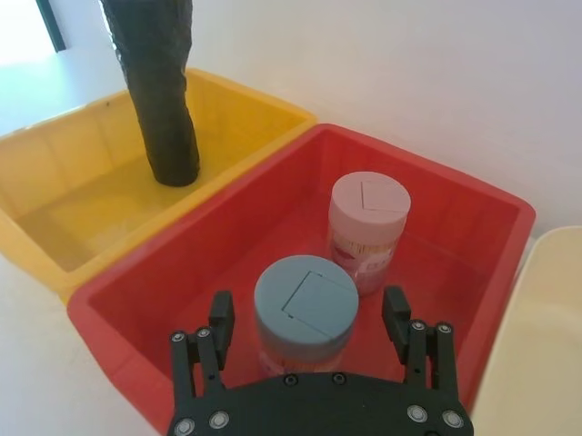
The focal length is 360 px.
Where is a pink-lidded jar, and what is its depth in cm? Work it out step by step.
Pixel: (368, 227)
Endpoints: (329, 222), (397, 241)
Size in the image = √((397 − 329)² + (241 − 222)²) = 71 px
Real size ≈ 4.4 cm
Depth = focal length × real size / size in the image = 360 × 4.4 / 71 = 22.3 cm
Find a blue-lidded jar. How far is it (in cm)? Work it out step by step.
Pixel: (305, 312)
Endpoints: (306, 255), (306, 361)
Size in the image = 361 − 255 = 106 px
Real size ≈ 4.9 cm
Depth = focal length × real size / size in the image = 360 × 4.9 / 106 = 16.6 cm
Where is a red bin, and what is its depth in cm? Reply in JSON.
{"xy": [474, 227], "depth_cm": 26.5}
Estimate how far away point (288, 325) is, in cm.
15.4
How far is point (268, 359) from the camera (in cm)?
17.4
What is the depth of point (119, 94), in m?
0.333
